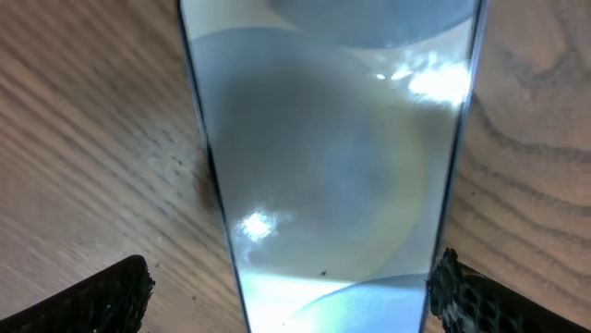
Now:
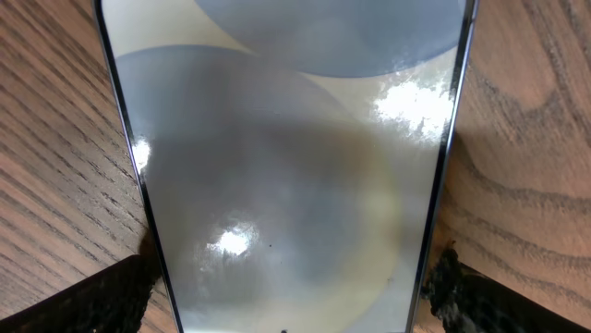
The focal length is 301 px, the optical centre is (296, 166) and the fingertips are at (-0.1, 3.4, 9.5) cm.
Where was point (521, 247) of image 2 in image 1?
[535, 198]
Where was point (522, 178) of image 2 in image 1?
[536, 134]
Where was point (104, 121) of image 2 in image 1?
[171, 77]
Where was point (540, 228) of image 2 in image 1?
[554, 180]
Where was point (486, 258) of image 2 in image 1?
[503, 208]
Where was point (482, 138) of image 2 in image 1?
[498, 99]
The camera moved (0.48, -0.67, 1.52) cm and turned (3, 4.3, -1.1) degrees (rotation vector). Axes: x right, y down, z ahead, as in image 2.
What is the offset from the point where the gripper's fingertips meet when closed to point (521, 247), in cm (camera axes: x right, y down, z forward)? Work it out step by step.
Same point in image 1: (535, 198)
Lens distortion: small
Corrected for the turn = (535, 198) rotated by (-3, -4.3, 1.1) degrees = (501, 216)
Disparity in y = 216 - 247 = -31 px
Pixels from centre = 216 - 166 = 50 px
Depth = (focal length * move down - pixels from centre * move ahead) / disparity = (301 * (-0.67) - 50 * 1.52) / (-31) = (-201.67 - 76) / (-31) = -277.67 / (-31) = 9.0 cm
Right of the camera = (x - centre x) * depth / focal length = (521 - 296) * 9.0 / 301 = 6.7 cm
Down from the camera = (y - centre y) * depth / focal length = (247 - 166) * 9.0 / 301 = 2.4 cm
Offset = (right, down, depth) - fingertips = (6.7, 2.4, 9.0) - (-0.1, 3.4, 9.5) = (6.8, -1.0, -0.5) cm
Would closing now pinch that exact spot? no
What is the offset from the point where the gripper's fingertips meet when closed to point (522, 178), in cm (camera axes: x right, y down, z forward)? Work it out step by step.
Same point in image 1: (536, 134)
Lens distortion: small
Corrected for the turn = (536, 134) rotated by (-3, -4.3, 1.1) degrees = (501, 155)
Disparity in y = 155 - 178 = -23 px
Pixels from centre = 155 - 166 = -11 px
Depth = (focal length * move down - pixels from centre * move ahead) / disparity = (301 * (-0.67) - (-11) * 1.52) / (-23) = (-201.67 - (-16.72)) / (-23) = -184.95 / (-23) = 8.0 cm
Right of the camera = (x - centre x) * depth / focal length = (522 - 296) * 8.0 / 301 = 6.0 cm
Down from the camera = (y - centre y) * depth / focal length = (178 - 166) * 8.0 / 301 = 0.3 cm
Offset = (right, down, depth) - fingertips = (6.0, 0.3, 8.0) - (-0.1, 3.4, 9.5) = (6.1, -3.1, -1.5) cm
Would closing now pinch that exact spot? no
